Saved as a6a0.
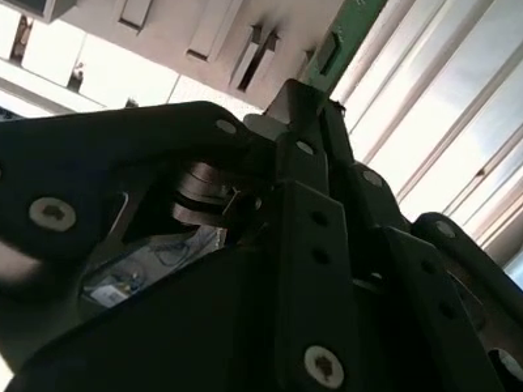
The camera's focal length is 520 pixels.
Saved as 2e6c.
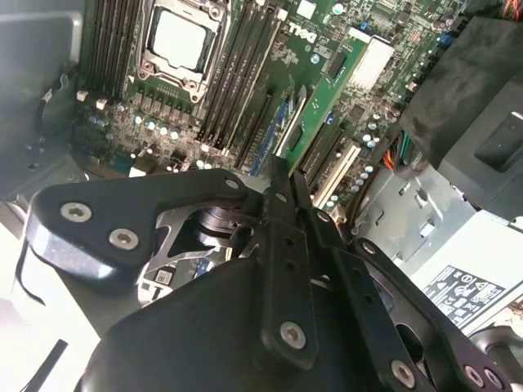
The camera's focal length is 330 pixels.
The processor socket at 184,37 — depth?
around 29cm

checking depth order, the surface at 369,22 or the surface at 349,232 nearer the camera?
the surface at 369,22

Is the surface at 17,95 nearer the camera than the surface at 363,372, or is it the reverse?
the surface at 363,372

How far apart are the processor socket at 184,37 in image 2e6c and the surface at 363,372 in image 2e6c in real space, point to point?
around 30cm

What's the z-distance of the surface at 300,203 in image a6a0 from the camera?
around 10cm

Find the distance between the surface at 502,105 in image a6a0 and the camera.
around 33cm

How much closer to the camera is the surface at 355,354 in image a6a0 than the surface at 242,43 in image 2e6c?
23cm

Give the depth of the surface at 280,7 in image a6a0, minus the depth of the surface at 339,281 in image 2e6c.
20cm

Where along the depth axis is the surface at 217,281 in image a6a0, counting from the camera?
around 8cm

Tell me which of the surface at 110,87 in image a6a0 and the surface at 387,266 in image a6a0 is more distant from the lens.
the surface at 110,87 in image a6a0

